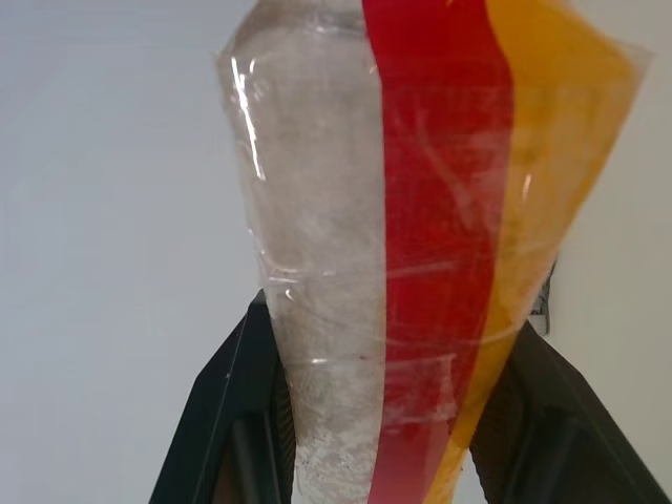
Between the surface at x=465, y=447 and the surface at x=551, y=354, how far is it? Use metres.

0.023 meters

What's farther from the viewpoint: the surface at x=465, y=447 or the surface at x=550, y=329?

The more distant is the surface at x=550, y=329.

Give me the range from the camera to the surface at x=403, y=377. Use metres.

Estimated at 0.064 meters.

